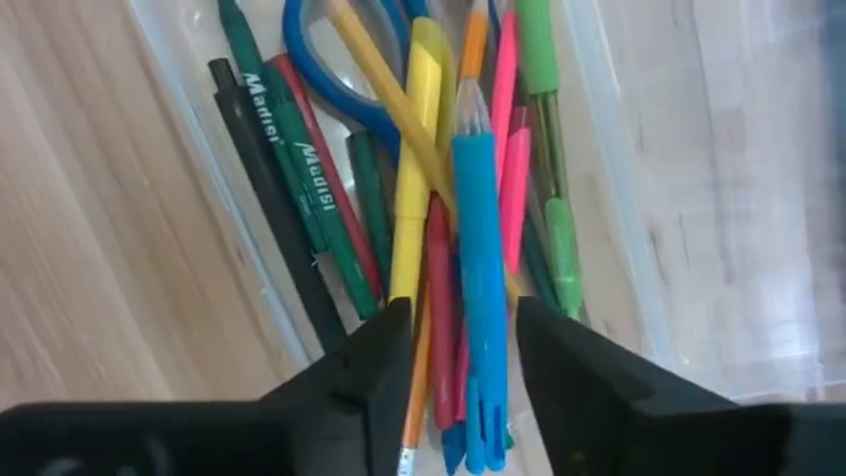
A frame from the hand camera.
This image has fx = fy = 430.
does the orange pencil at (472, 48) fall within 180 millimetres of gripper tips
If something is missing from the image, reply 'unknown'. yes
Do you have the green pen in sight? yes
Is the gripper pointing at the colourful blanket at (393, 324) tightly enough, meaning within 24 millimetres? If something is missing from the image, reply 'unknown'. unknown
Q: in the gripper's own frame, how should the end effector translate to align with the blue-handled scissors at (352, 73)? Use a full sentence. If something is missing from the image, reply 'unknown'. To aim the arm at the blue-handled scissors at (352, 73), jog it 36 millimetres to the left and 58 millimetres up.
